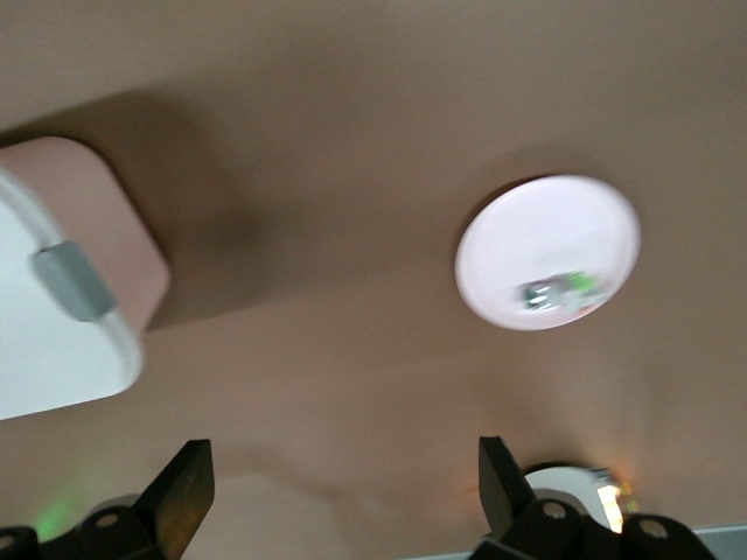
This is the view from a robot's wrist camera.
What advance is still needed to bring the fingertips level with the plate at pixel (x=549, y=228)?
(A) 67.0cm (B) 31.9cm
(B) 31.9cm
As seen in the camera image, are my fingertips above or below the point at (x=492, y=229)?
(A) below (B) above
(A) below
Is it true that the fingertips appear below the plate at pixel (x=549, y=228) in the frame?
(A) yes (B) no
(A) yes
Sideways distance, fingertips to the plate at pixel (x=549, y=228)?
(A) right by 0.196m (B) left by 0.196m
(A) right by 0.196m
